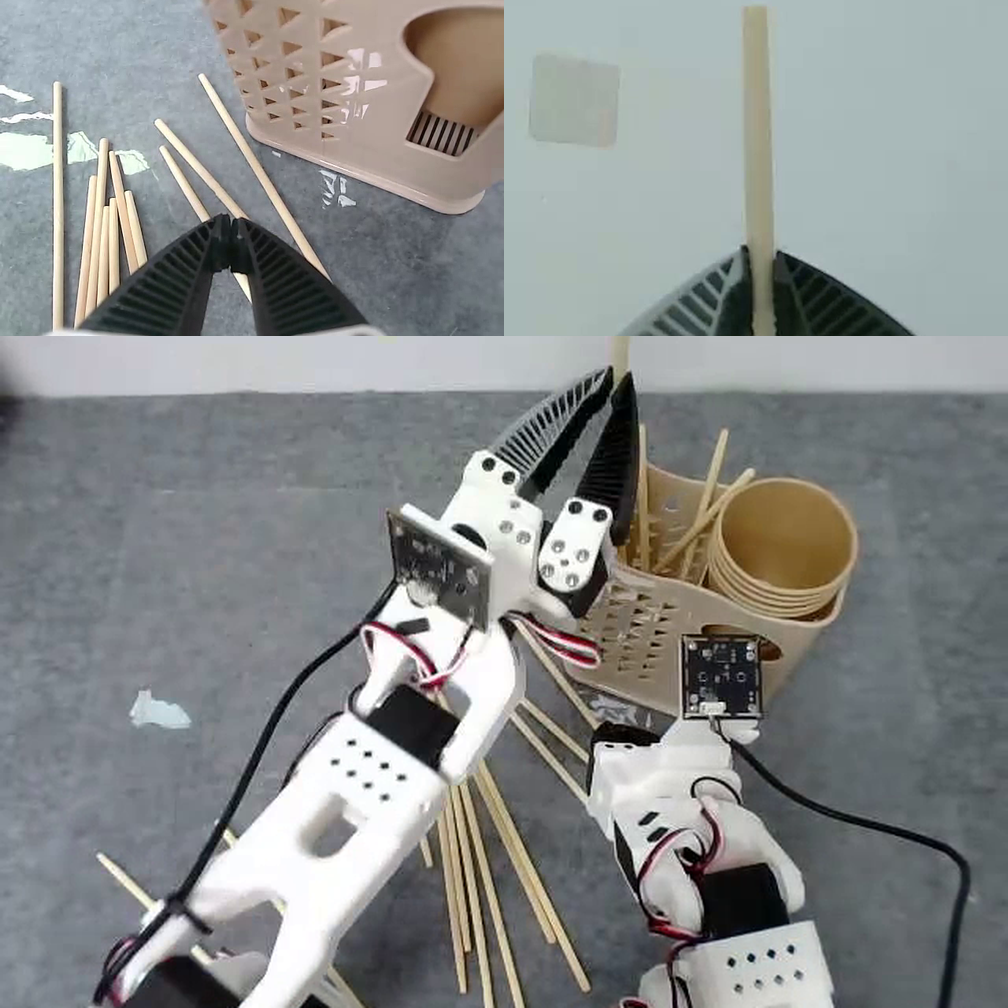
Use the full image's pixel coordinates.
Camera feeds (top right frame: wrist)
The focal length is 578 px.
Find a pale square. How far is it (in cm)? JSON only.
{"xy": [573, 99], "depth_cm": 41.7}
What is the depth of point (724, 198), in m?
0.47
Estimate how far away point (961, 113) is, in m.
0.63
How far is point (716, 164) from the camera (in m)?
0.47
